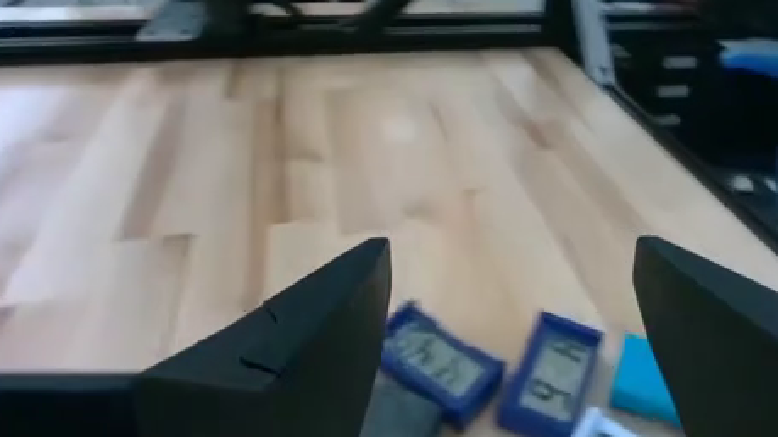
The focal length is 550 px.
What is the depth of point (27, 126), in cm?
42.5
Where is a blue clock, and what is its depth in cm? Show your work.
Pixel: (441, 368)
Edges: (417, 392), (454, 337)
Span in pixels = sqrt((454 - 417)**2 + (392 - 337)**2) = 66 px
Physical span ~ 3.2 cm
Depth = focal length * physical span / span in pixels = 550 * 3.2 / 66 = 26.7 cm
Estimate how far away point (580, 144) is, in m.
0.461
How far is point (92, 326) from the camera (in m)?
0.274
